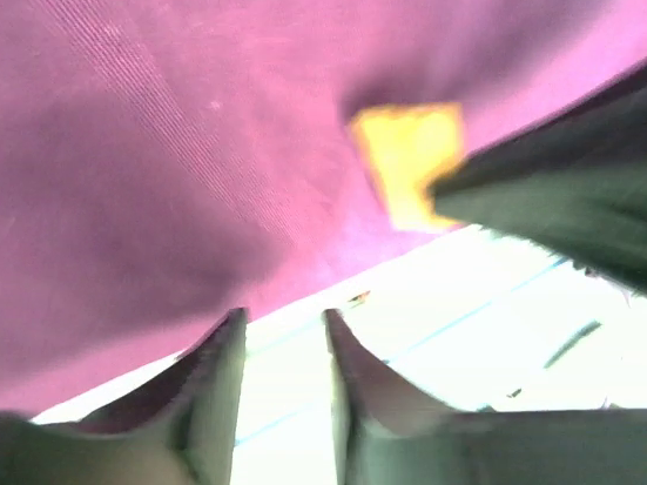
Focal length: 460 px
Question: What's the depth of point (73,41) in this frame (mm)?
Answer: That's 74 mm.

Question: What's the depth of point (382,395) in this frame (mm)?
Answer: That's 80 mm.

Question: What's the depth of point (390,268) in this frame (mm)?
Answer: That's 207 mm.

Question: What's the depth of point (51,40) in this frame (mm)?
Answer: That's 72 mm.

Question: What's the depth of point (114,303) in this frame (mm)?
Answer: That's 122 mm.

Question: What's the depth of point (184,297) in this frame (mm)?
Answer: That's 137 mm.

